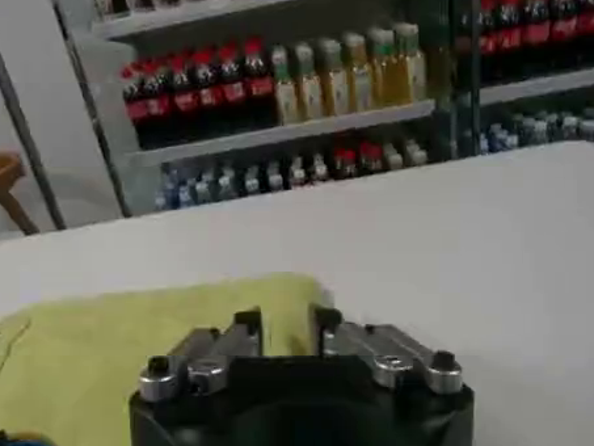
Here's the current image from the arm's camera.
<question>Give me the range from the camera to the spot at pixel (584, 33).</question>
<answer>1.18 m</answer>
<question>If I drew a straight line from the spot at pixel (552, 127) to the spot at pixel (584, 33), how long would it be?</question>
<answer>0.25 m</answer>
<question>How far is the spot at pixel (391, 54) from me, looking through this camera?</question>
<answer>1.19 m</answer>
